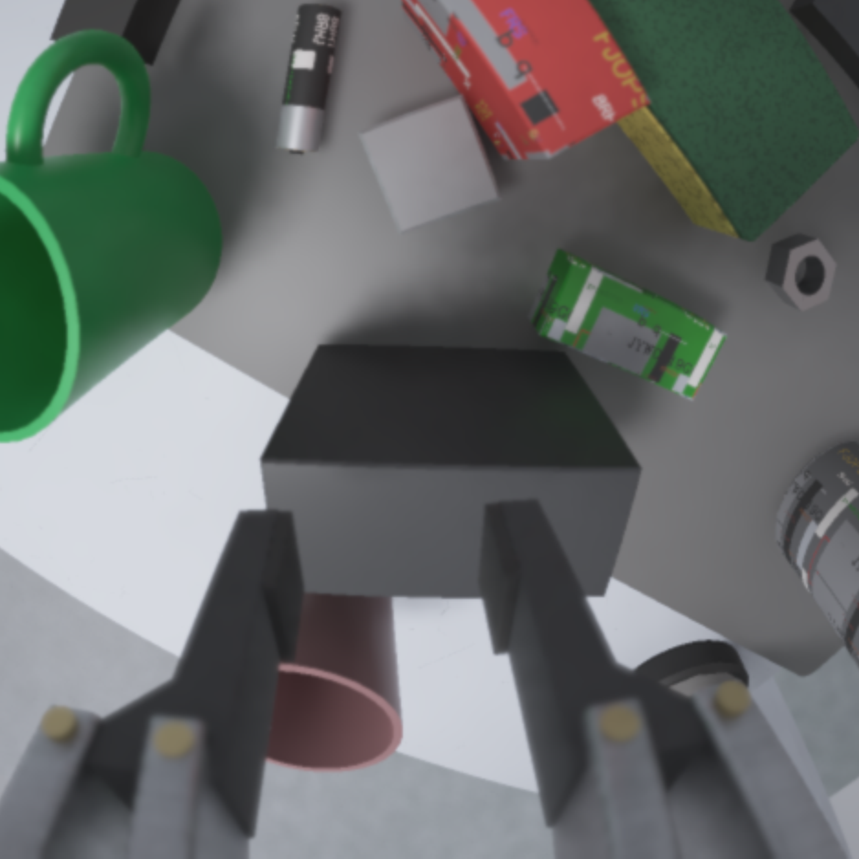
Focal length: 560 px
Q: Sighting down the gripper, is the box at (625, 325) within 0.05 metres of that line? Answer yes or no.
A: no
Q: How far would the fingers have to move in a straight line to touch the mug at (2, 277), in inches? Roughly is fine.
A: 6 inches
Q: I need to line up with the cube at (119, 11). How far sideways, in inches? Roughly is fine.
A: left by 3 inches
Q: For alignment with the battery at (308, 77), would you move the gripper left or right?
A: left
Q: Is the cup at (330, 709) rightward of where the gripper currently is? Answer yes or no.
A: no
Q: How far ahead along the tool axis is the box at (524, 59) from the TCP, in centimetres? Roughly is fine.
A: 5 centimetres
